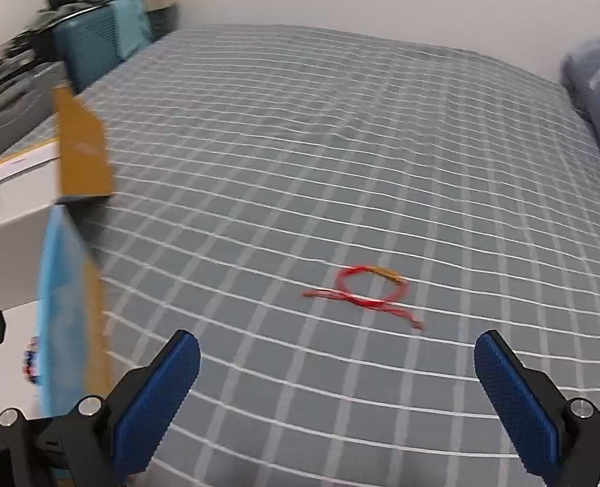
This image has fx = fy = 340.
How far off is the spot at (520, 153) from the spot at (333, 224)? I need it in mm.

approx 460 mm

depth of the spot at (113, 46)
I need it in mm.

Roughly 890 mm.

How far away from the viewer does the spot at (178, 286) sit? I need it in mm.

Maybe 347 mm.

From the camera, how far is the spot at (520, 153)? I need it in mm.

The spot at (520, 153) sits about 572 mm away.

